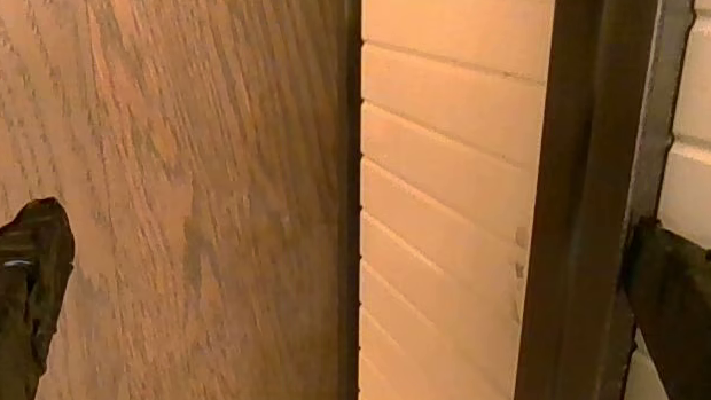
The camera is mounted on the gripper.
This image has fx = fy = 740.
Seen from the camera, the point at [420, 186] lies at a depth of 243mm.
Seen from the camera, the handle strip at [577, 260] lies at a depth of 147mm.
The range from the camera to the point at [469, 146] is 211mm.
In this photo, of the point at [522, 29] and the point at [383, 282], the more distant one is the point at [383, 282].
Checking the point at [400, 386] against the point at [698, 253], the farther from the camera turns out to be the point at [400, 386].
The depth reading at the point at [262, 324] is 425mm.
